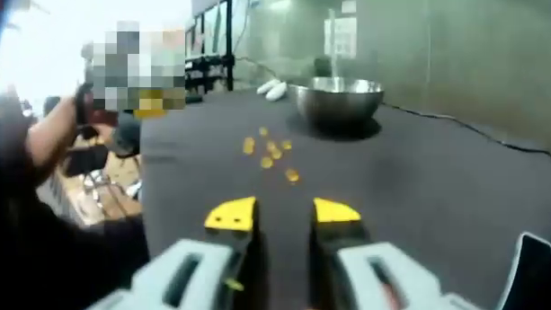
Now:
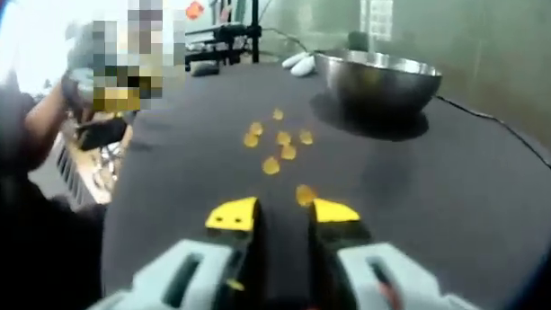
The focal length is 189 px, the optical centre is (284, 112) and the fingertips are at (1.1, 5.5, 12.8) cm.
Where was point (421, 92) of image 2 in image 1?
[369, 106]
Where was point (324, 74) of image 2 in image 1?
[295, 99]
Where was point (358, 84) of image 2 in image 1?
[320, 105]
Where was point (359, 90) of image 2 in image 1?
[322, 109]
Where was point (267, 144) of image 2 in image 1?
[260, 151]
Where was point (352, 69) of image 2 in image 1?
[316, 95]
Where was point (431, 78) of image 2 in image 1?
[376, 94]
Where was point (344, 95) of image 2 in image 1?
[311, 114]
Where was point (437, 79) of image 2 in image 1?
[381, 94]
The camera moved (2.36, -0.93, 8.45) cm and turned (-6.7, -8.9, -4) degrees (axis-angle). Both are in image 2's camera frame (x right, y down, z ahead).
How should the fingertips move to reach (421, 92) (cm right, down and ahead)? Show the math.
Same point in image 1: (369, 106)
Lens distortion: too large to triangulate
Estimated depth ≈ 17.0 cm
Right of the camera ≈ 15.2 cm
Down from the camera ≈ -2.3 cm
From the fingertips = (right, down, depth) - fingertips = (15.2, -2.3, 17.0) - (1.1, 5.5, 12.8) = (14.1, -7.8, 4.2) cm
Between the fingers? no
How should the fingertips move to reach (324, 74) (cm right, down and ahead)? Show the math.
Same point in image 1: (295, 99)
Lens distortion: small
Without the rotation = (295, 99) rotated by (6.7, 8.9, 4) degrees = (327, 78)
Disparity in y = 78 - 74 = 4 px, too small to triangulate
Estimated depth ≈ 23.6 cm
Right of the camera ≈ 5.2 cm
Down from the camera ≈ -5.0 cm
From the fingertips = (right, down, depth) - fingertips = (5.2, -5.0, 23.6) - (1.1, 5.5, 12.8) = (4.1, -10.5, 10.8) cm
Between the fingers? no
